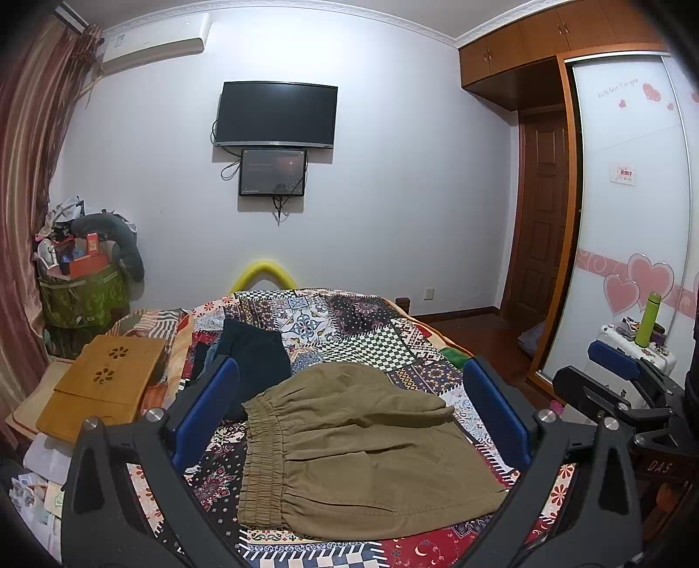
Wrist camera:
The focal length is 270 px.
Prompt: From the camera's point of view, which is nearer: the point at (258,302) or the point at (223,329)?
Response: The point at (223,329)

Prompt: the camera and the point at (459,241) more than 4000 mm apart? Yes or no?
Response: No

Prompt: Depth to the point at (361,467), please.
Response: Around 287 mm

Prompt: Which sits closer to the camera, the point at (333,317) or the point at (507,327), in this frame?
Response: The point at (333,317)

Prompt: Can you tell how far the point at (519,185) is from the camera?
Response: Around 2009 mm

Prompt: Distance from the point at (361,467) to the point at (333,317)?
Response: Around 663 mm

Prompt: What is the Euclidean distance between the point at (258,302) and the point at (519,185)?
Response: Around 2373 mm

